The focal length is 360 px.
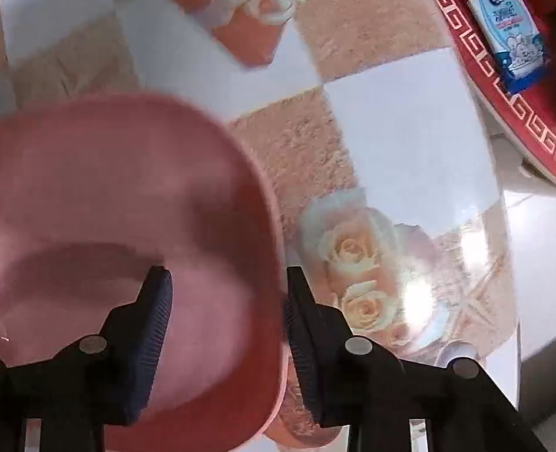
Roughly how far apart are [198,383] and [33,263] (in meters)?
0.082

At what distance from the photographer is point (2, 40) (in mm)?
121

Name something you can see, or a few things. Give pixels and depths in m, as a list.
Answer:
- blue wipes pack (496, 23): 0.225 m
- pink square bowl (103, 228): 0.122 m

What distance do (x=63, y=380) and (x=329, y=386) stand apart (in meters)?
0.057

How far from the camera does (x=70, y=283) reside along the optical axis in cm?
12.5

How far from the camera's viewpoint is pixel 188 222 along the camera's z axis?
122 mm

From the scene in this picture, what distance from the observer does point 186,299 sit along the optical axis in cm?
12.5

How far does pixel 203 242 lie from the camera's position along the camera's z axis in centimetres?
12.3

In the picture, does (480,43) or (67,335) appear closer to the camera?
(67,335)

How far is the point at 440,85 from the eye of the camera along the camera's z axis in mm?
122

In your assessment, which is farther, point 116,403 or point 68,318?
point 68,318

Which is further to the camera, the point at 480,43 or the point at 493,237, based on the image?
the point at 480,43

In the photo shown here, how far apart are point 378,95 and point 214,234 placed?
7.6 centimetres

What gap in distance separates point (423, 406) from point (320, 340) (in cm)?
3.1

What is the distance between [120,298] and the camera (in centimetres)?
12.6

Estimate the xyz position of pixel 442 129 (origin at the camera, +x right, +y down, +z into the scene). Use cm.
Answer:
(6.3, -3.4, 12.4)

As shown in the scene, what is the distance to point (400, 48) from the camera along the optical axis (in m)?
0.120

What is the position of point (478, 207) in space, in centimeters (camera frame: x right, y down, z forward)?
(8.0, -0.5, 12.8)
